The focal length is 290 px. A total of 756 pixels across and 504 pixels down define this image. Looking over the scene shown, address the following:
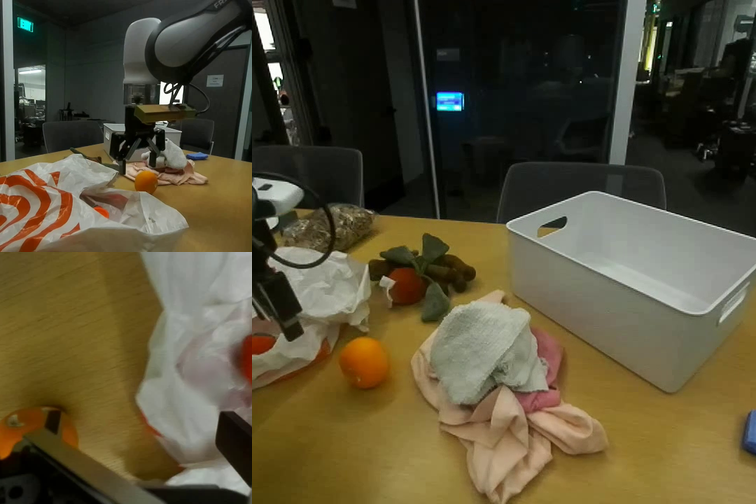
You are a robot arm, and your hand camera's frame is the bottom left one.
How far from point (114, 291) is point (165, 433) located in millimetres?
129

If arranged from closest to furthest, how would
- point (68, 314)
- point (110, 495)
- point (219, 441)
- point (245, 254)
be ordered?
point (110, 495) < point (219, 441) < point (245, 254) < point (68, 314)

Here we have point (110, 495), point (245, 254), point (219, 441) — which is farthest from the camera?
point (245, 254)

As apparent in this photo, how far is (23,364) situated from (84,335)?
6.6 centimetres

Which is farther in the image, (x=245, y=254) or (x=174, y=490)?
(x=245, y=254)

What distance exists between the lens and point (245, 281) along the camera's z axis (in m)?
0.24

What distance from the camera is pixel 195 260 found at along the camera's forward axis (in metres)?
0.17

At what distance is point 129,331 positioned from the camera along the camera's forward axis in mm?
259

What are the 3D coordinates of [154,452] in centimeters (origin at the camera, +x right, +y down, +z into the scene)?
(2.9, 7.8, 30.9)

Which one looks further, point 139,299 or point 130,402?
point 130,402

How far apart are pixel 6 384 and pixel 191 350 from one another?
177 millimetres

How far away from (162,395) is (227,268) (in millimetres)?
108

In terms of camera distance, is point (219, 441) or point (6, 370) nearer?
point (219, 441)

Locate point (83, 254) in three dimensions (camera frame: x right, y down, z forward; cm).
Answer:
(-3.5, -10.0, 23.2)

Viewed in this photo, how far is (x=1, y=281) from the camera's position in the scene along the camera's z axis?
236mm

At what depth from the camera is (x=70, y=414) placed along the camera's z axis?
0.947ft

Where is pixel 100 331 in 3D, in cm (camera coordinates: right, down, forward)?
(-2.3, -4.1, 25.7)

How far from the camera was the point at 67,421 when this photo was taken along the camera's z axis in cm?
26.0

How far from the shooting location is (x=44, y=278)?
9.33 inches

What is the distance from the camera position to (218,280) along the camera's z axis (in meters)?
0.24

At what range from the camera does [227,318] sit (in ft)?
0.85

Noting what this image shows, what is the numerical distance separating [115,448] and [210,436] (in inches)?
4.07

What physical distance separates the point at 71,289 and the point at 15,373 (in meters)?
0.10
